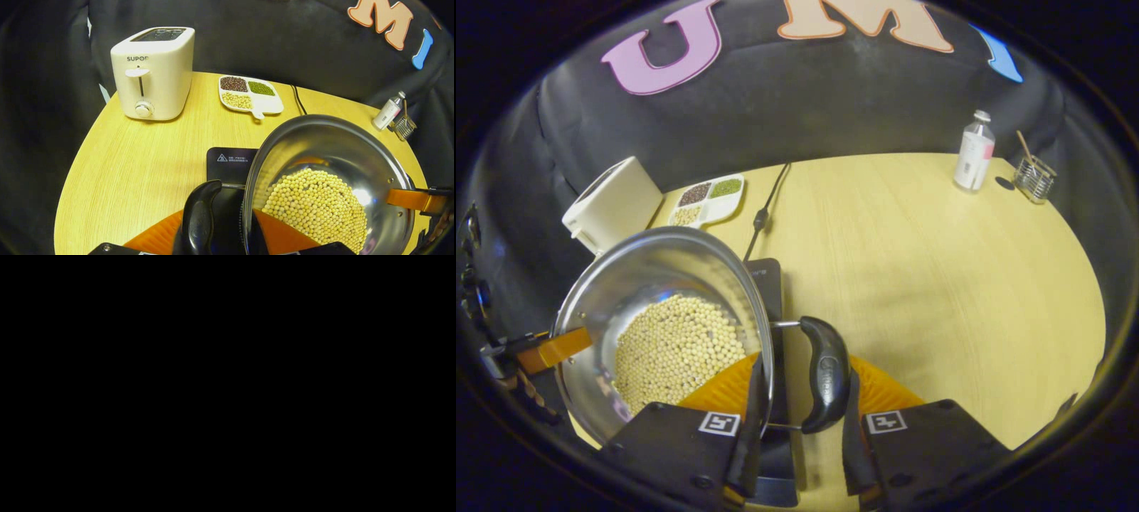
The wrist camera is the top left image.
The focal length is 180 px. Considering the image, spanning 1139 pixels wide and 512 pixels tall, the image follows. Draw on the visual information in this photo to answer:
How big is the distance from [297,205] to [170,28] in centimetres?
43.1

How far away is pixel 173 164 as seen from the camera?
242 mm

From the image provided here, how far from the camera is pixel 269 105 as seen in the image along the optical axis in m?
0.382

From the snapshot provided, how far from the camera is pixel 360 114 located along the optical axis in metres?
0.497

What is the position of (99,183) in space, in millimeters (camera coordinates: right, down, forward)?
(-182, 88, 186)

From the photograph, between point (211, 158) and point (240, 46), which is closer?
point (211, 158)

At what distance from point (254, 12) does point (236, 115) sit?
299 mm

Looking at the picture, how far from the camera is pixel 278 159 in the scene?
18.3 cm

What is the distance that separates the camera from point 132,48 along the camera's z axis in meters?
0.191

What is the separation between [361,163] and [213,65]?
43.9 centimetres

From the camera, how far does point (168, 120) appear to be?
305 mm

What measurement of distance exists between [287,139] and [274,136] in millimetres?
28

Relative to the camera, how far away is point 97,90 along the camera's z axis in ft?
1.400

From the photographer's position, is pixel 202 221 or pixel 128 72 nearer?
pixel 202 221

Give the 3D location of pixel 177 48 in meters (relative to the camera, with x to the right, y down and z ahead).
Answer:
(-0.066, -0.122, 0.207)

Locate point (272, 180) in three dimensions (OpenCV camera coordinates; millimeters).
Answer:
(53, 69, 186)

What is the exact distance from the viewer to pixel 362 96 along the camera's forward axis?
1.737 ft

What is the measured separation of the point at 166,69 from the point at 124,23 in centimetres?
31.0

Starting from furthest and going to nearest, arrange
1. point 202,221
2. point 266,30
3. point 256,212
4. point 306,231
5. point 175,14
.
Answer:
1. point 266,30
2. point 175,14
3. point 306,231
4. point 256,212
5. point 202,221

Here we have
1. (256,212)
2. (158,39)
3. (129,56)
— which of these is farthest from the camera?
(158,39)

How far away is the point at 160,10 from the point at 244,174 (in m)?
0.456

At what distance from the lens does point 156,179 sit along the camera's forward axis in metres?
0.217
